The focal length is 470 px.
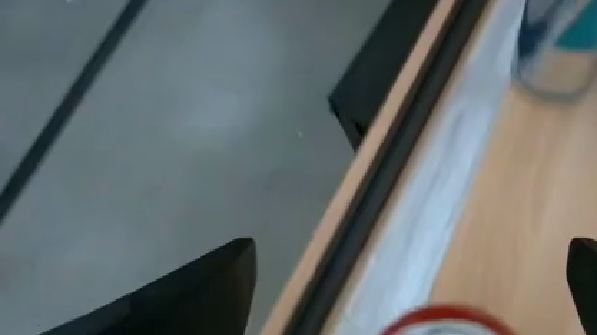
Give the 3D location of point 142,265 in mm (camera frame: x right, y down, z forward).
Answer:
(-417, 267, 1323)

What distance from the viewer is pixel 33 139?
1.57m

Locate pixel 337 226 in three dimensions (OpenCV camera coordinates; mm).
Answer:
(28, 41, 321)

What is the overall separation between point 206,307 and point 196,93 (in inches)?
56.27

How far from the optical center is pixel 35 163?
1541 mm

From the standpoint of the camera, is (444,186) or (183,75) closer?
(444,186)

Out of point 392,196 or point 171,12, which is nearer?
point 392,196

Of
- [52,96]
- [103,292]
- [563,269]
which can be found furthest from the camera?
[52,96]

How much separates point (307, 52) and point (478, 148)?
45.96 inches

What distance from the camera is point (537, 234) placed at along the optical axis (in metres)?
0.25

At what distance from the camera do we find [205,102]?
4.735ft

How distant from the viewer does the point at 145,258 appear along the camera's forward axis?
1.33m

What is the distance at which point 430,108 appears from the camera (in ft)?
1.10

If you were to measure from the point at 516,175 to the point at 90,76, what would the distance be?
5.173 ft

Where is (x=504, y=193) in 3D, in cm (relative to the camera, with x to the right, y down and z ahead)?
(12.3, 1.6, 26.3)

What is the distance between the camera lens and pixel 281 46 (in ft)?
4.72

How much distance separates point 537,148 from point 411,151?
9.3cm

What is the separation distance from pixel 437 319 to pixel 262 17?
4.759 ft

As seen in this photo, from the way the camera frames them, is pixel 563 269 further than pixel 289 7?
No

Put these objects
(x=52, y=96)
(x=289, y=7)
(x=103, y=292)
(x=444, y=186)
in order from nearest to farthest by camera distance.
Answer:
(x=444, y=186)
(x=103, y=292)
(x=289, y=7)
(x=52, y=96)

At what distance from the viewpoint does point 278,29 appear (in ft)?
4.80

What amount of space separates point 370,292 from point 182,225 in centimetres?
108.0

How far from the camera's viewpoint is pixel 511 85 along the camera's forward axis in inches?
11.21
